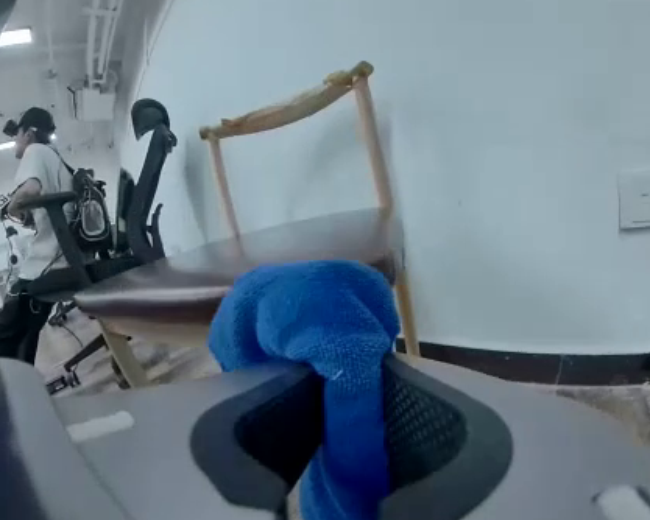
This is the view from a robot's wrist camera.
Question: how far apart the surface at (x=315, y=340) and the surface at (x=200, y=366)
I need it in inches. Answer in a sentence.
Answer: The distance from the surface at (x=315, y=340) to the surface at (x=200, y=366) is 36.9 inches.

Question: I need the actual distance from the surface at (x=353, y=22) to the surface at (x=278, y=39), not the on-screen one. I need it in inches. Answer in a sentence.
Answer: The distance separating the surface at (x=353, y=22) and the surface at (x=278, y=39) is roughly 11.1 inches.

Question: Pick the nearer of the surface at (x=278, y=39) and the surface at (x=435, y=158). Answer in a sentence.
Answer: From the camera's viewpoint, the closer of the surface at (x=278, y=39) and the surface at (x=435, y=158) is the surface at (x=435, y=158).

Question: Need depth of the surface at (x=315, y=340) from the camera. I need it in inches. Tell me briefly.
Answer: The surface at (x=315, y=340) is at a depth of 3.5 inches.

